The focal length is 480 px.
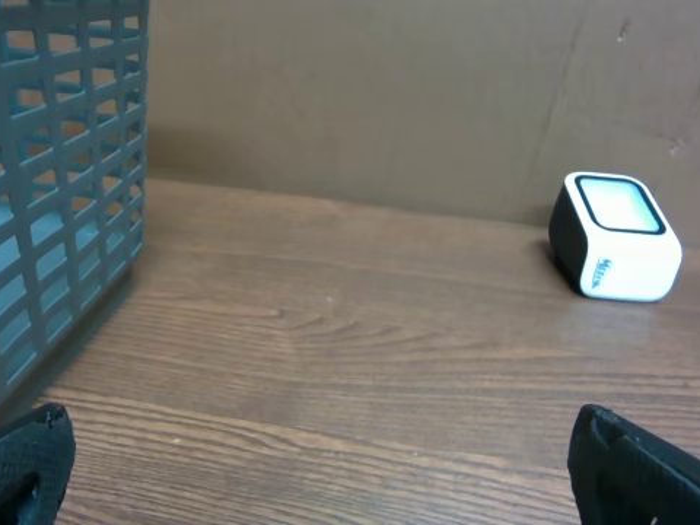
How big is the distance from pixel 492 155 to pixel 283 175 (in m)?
0.266

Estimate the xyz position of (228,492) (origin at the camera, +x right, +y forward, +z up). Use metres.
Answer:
(-0.068, 0.257, -0.127)

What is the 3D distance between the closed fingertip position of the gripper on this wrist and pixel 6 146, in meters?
0.203

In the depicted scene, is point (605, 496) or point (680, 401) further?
point (680, 401)

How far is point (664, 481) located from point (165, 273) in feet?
1.389

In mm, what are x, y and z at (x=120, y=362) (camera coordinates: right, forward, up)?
(-166, 328, -72)

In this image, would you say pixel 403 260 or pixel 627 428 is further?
pixel 403 260

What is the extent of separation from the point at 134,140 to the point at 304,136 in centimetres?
30.4

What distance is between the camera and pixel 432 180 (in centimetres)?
61.5

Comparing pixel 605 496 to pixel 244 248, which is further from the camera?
pixel 244 248

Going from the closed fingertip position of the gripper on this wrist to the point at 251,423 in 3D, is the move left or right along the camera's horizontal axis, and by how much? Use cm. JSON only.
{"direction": "left", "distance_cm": 5.5}

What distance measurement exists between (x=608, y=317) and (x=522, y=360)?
12.7cm

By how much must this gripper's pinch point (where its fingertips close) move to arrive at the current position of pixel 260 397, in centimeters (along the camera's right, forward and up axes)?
(-5.3, 22.4, -5.8)

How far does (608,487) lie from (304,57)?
22.07 inches

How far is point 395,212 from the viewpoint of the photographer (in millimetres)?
611

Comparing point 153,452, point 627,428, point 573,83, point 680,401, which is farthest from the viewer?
point 573,83

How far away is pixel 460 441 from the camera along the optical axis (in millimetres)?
308

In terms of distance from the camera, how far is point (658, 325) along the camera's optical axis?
452mm

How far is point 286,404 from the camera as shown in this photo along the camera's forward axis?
0.315 metres

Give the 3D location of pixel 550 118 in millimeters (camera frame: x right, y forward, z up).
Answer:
(230, 564, 166)

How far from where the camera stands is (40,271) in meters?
0.263

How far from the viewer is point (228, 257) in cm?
46.9

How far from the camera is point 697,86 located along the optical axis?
533 mm

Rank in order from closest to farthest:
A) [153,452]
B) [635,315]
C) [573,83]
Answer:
[153,452] < [635,315] < [573,83]

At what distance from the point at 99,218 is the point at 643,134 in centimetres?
57.6

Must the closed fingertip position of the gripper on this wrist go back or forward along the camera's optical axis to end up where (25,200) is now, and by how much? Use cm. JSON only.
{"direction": "forward", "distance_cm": 13.0}

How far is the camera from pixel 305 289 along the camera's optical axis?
43.8 cm
